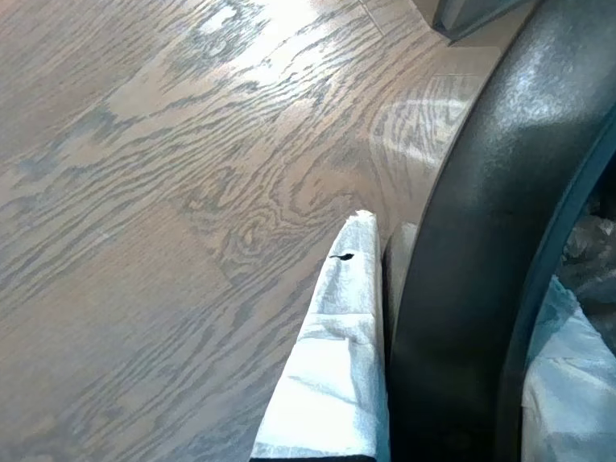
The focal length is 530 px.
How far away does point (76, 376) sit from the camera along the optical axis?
0.698 metres

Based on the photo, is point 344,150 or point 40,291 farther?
point 40,291

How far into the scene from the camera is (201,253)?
64.2cm

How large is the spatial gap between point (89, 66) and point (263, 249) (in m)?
0.278

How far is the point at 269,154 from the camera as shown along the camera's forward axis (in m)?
0.607

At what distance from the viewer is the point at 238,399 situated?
2.192ft

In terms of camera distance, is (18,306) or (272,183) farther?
(18,306)

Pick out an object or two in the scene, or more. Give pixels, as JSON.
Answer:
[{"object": "trash bag", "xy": [613, 278]}]

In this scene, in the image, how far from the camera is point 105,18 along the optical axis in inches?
24.30

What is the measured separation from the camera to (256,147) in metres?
0.608

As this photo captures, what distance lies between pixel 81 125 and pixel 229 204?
7.41 inches

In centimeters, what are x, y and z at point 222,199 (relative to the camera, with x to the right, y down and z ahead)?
(-9.6, -3.6, 62.5)

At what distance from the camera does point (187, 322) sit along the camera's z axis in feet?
2.168

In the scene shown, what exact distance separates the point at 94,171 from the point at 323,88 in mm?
283

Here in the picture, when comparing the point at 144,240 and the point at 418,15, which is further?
the point at 144,240

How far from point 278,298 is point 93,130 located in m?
0.283

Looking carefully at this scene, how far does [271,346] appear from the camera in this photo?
648 millimetres

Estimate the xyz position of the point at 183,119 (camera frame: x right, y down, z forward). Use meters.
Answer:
(-0.137, -0.125, 0.618)
